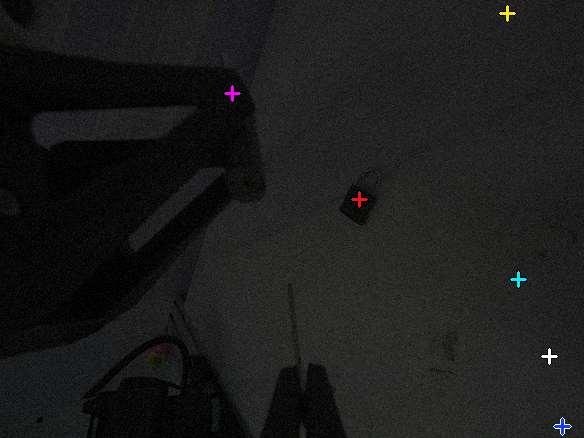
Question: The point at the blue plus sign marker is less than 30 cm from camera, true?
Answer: Yep.

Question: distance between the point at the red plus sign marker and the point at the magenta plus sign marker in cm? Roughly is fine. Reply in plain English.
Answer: The real-world distance between the point at the red plus sign marker and the point at the magenta plus sign marker is approximately 21 cm.

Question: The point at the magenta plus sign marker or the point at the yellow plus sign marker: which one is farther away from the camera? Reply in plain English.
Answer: Between the point at the magenta plus sign marker and the point at the yellow plus sign marker, the greater distance from the camera belongs to the point at the yellow plus sign marker.

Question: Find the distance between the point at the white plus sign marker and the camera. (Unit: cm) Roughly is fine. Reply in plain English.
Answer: The camera's distance to the point at the white plus sign marker comes out to 15 cm.

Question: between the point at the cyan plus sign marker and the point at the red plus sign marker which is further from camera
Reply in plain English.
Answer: Between the point at the cyan plus sign marker and the point at the red plus sign marker, the object deeper in the scene is the point at the red plus sign marker.

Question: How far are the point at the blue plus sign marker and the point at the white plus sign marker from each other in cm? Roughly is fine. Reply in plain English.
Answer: The point at the white plus sign marker lies at a distance from the point at the blue plus sign marker of about 3 cm.

